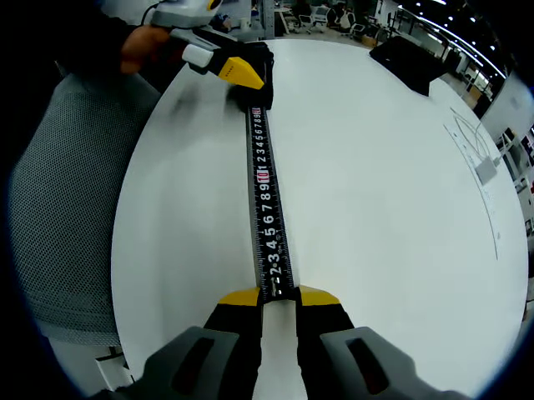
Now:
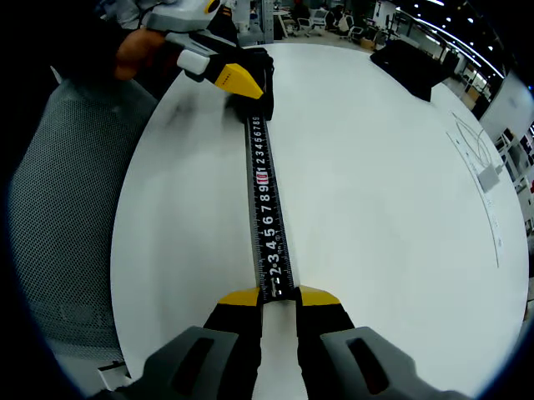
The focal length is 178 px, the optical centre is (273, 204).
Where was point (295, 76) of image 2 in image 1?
[296, 70]
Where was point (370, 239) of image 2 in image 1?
[366, 226]
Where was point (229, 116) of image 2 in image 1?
[231, 106]
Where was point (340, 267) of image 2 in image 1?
[337, 251]
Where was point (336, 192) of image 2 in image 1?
[334, 179]
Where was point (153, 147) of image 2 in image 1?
[156, 138]
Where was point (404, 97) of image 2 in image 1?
[403, 92]
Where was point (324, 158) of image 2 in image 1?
[323, 148]
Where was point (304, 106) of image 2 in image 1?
[304, 99]
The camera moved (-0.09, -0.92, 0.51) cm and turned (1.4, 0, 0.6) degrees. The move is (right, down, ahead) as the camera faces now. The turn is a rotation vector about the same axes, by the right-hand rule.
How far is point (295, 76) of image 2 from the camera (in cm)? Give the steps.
Same point in image 1: (296, 70)
Lens distortion: too large to triangulate
Estimated depth ~ 26.2 cm
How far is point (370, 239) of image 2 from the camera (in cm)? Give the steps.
Same point in image 1: (366, 226)
Lens distortion: too large to triangulate
Estimated depth ~ 14.0 cm
